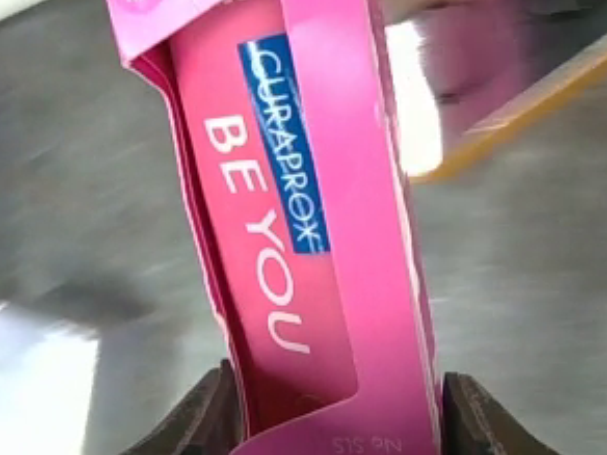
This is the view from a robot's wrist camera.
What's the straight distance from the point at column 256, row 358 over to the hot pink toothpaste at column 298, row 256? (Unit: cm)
2.1 cm.
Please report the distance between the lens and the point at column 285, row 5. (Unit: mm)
109 mm.
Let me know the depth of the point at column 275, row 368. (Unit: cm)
13.1 cm.
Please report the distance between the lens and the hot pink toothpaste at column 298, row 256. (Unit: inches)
4.8 in.
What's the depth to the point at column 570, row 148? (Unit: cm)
24.0 cm.
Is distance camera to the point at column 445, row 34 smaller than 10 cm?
No.
